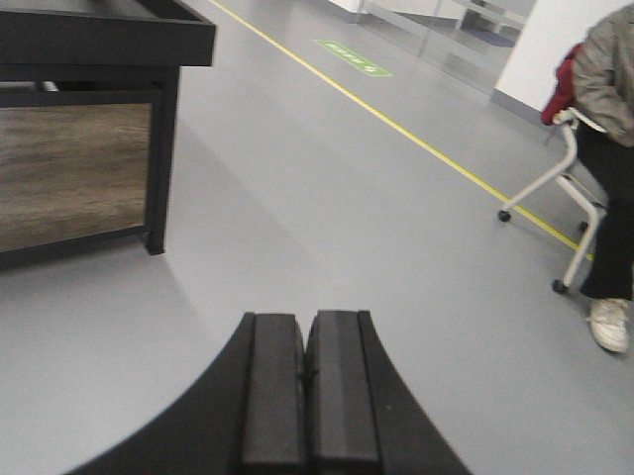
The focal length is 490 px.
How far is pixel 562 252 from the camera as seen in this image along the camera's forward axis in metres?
2.213

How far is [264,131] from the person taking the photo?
2463 millimetres

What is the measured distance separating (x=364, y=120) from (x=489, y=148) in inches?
32.81

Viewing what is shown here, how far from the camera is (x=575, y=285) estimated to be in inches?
78.84

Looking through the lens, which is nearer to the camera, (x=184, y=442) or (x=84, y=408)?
(x=184, y=442)

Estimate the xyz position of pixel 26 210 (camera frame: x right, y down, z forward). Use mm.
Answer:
(-682, -17, 1194)

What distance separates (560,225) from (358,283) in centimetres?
135.6

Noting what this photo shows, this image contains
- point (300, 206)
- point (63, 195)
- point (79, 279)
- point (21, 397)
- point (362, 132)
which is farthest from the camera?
point (362, 132)

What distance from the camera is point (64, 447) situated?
0.990m

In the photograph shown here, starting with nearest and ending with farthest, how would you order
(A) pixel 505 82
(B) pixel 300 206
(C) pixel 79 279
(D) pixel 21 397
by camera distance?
(D) pixel 21 397, (C) pixel 79 279, (B) pixel 300 206, (A) pixel 505 82

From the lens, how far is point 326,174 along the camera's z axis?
7.363ft

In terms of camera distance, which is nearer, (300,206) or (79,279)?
(79,279)

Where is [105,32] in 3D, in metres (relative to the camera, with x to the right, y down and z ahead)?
(-0.408, -0.375, 0.994)

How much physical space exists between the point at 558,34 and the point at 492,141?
1076mm

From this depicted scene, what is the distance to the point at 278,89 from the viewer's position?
3.011 meters

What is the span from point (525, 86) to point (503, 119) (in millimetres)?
358

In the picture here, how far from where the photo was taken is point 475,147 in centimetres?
304.1

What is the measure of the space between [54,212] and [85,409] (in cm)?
49.1

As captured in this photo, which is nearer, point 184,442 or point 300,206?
point 184,442

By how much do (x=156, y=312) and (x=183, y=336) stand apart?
0.114 meters

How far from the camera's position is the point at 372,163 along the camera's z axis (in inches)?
97.46

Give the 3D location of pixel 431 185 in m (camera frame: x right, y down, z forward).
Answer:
(0.620, -0.158, 2.439)

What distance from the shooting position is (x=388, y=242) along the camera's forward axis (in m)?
1.907
